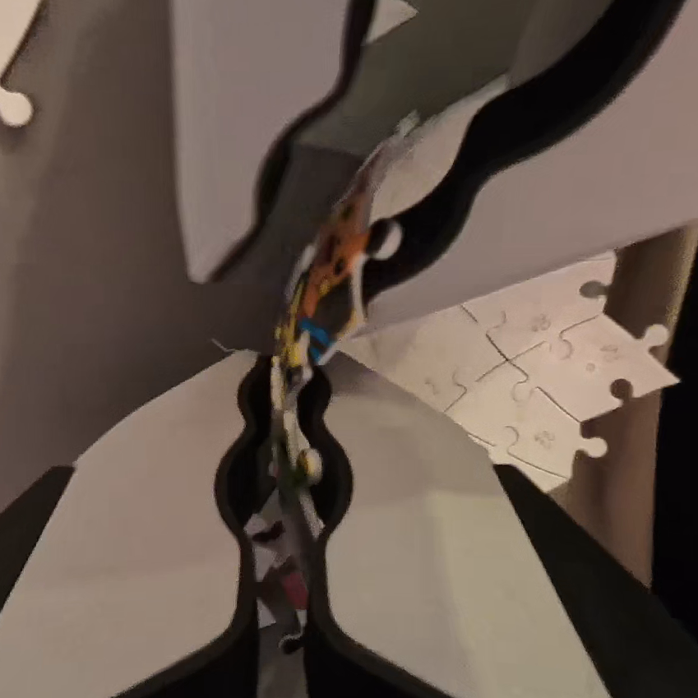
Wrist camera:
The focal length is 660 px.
Out of the spot at pixel (638, 275) and the spot at pixel (270, 410), which one is the farther away?
A: the spot at pixel (270, 410) B: the spot at pixel (638, 275)
Answer: B
Which one is more distant from the lens: the spot at pixel (298, 10) or the spot at pixel (682, 248)?
A: the spot at pixel (298, 10) B: the spot at pixel (682, 248)
Answer: B
Can you tell how far the spot at pixel (201, 564) is from the camera?
A: 3.0 inches B: 4.8 inches C: 1.8 inches
Answer: A
How far is the spot at pixel (201, 564) from the spot at pixel (270, 410)?
A: 0.9 inches B: 1.9 inches C: 3.9 inches D: 0.5 inches
Answer: B
Now find how far the spot at pixel (298, 10) is from the spot at pixel (638, 275).
A: 16.0 inches B: 8.5 inches
Answer: B
